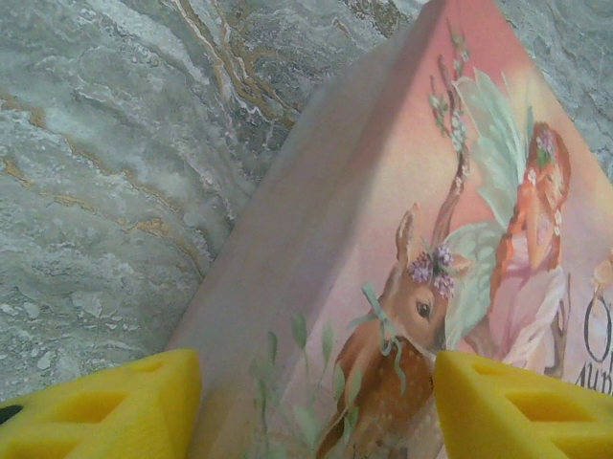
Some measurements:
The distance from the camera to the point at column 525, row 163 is 0.129 m.
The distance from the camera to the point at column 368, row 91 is 0.124 m.
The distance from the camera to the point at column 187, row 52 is 0.155 m.
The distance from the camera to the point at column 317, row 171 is 0.120 m.
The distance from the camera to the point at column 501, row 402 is 0.065 m.
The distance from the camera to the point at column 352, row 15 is 0.210 m.
